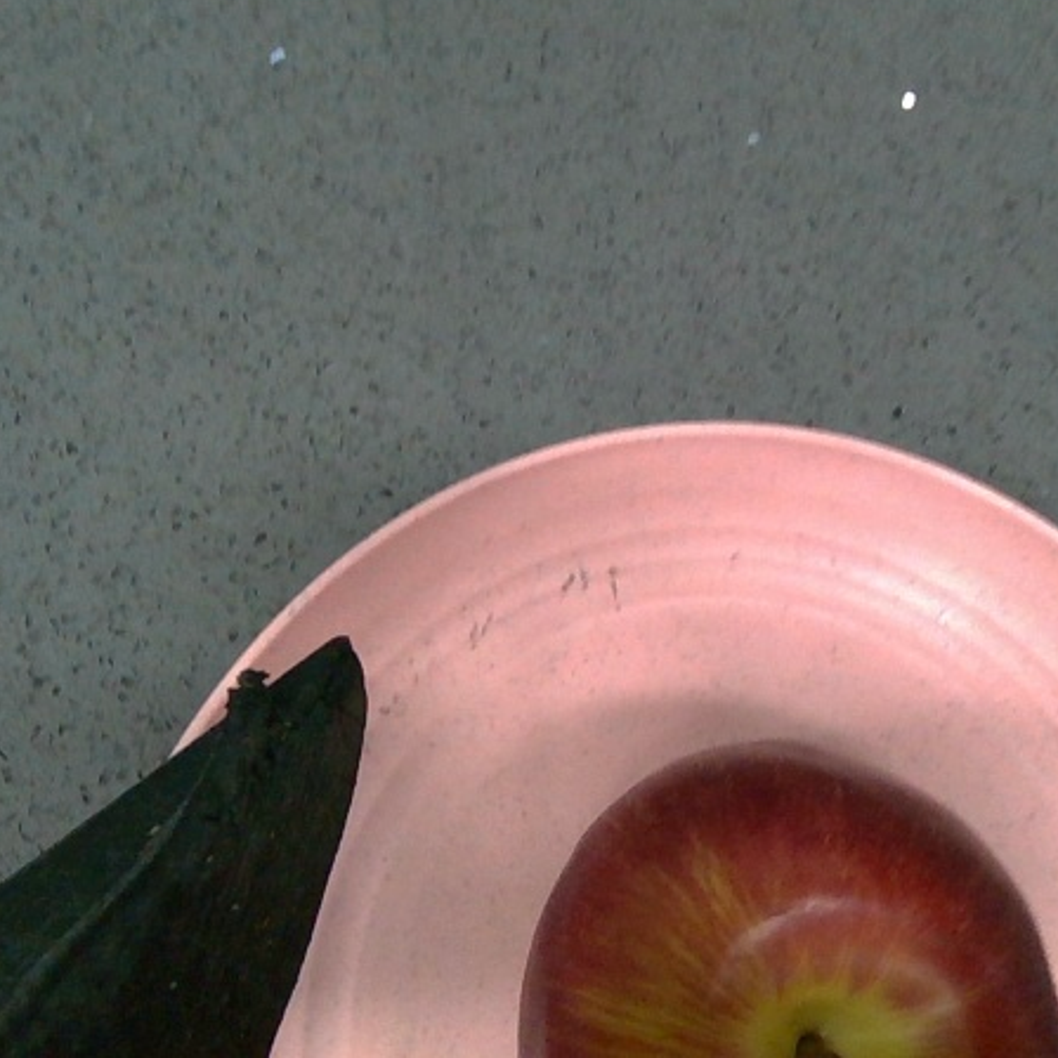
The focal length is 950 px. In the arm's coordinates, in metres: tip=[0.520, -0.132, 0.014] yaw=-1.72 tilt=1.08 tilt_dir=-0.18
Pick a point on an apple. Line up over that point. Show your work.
Apple: pixel (771, 903)
Going straight down, the gripper lands at: (719, 768)
Error right in the picture ≈ 0.005 m
Error up in the picture ≈ -0.018 m
Picture right, in the arm's axes = (cos(yaw), sin(yaw)) = (cos(-1.72), sin(-1.72)) = (-0.149, -0.989)
Picture up, in the arm's axes = (-sin(yaw), cos(yaw)) = (0.989, -0.149)
Move = error right × picture right + error up × picture up = 0.005 × (-0.149, -0.989) + (-0.018) × (0.989, -0.149) = (-0.019, -0.002) m
Target = tip + move = (0.520, -0.132) + (-0.019, -0.002) = (0.501, -0.134) m
Distance to move = √((-0.019)² + (-0.002)²) = 0.019 m
Lined up before moving (within 0.02 m)? 0.019 < 0.02, so yes
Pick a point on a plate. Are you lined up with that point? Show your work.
Plate: pixel (619, 603)
Going straight down, the gripper lands at: (719, 768)
Error right in the picture ≈ -0.015 m
Error up in the picture ≈ 0.050 m
Picture right, in the arm's axes = (cos(yaw), sin(yaw)) = (cos(-1.72), sin(-1.72)) = (-0.149, -0.989)
Picture up, in the arm's axes = (-sin(yaw), cos(yaw)) = (0.989, -0.149)
Move = error right × picture right + error up × picture up = -0.015 × (-0.149, -0.989) + 0.050 × (0.989, -0.149) = (0.052, 0.007) m
Target = tip + move = (0.520, -0.132) + (0.052, 0.007) = (0.572, -0.125) m
Distance to move = √(0.052² + 0.007²) = 0.052 m
Lined up (within 0.02 m)? 0.052 ≥ 0.02, so no
